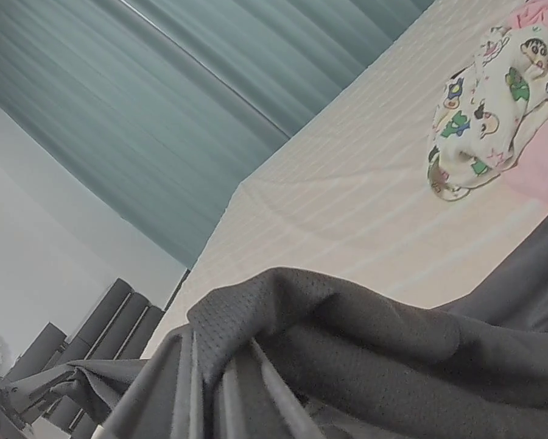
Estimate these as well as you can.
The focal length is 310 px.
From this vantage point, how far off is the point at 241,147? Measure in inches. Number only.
77.9
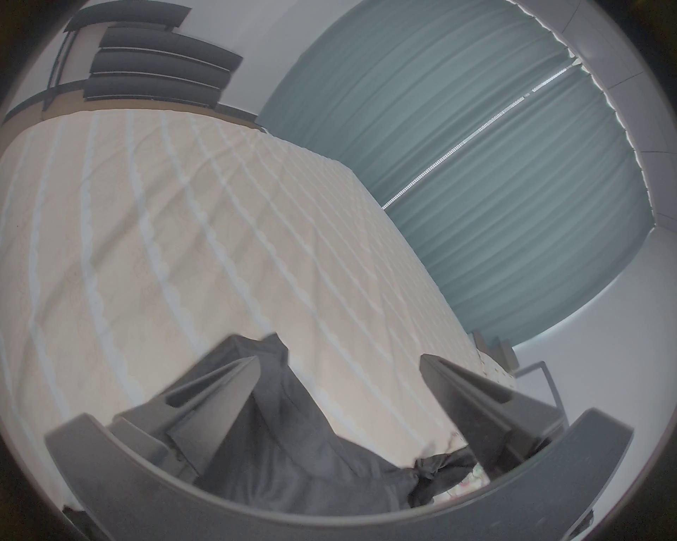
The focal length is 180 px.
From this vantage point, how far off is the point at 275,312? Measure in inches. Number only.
8.8
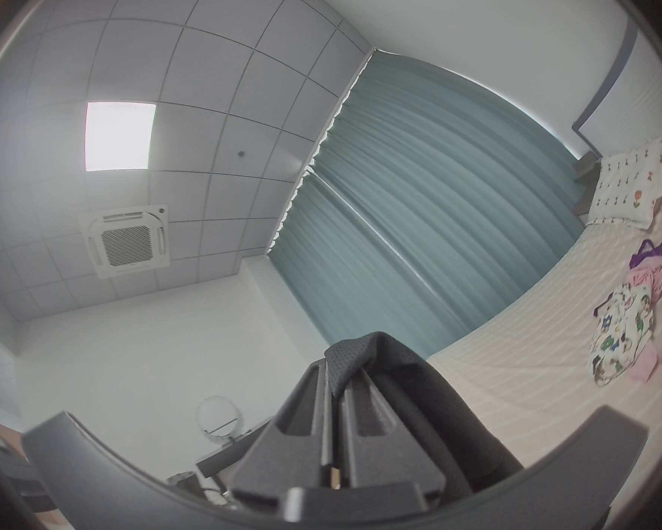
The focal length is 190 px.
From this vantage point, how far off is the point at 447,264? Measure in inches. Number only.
61.3
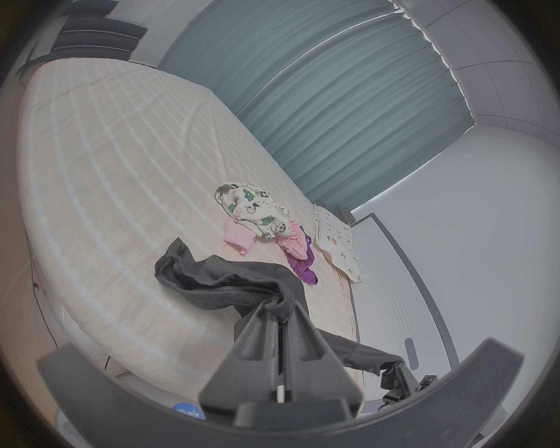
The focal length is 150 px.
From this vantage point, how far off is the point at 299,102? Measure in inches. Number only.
50.1
